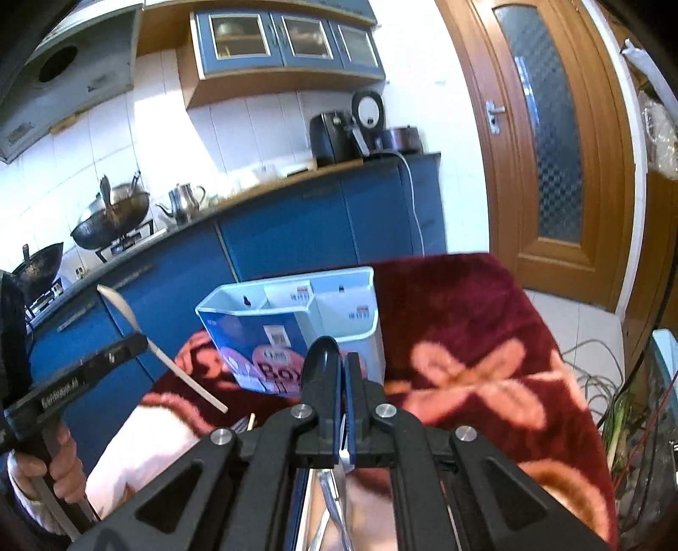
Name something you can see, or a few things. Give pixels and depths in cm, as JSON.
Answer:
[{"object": "utensil box", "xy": [293, 314], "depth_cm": 20.8}, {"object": "black spoon", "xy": [321, 360], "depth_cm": 11.6}, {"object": "dark red flowered blanket", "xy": [466, 339], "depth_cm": 28.2}]

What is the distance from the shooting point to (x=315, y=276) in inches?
10.56

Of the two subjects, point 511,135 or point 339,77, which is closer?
point 511,135

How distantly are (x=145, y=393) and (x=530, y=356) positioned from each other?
0.879 metres

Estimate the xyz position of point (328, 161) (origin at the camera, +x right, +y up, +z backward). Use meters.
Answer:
(-0.054, 0.617, -1.102)

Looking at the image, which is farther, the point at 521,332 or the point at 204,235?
the point at 204,235

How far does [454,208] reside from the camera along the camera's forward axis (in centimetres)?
137.0

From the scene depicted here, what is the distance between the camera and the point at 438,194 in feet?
4.444

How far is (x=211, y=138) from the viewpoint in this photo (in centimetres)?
94.2

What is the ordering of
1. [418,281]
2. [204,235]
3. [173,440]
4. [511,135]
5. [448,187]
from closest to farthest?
1. [173,440]
2. [418,281]
3. [204,235]
4. [511,135]
5. [448,187]

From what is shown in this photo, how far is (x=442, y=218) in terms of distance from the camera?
4.680 feet

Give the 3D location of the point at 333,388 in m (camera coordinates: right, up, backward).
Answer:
(-0.002, -0.034, -0.090)

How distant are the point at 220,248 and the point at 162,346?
32.1cm

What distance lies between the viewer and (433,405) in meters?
0.216

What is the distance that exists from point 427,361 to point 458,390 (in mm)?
64

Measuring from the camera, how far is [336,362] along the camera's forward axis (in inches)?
4.36

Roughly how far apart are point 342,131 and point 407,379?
44.76 inches

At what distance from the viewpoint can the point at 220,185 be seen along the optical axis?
1041 mm
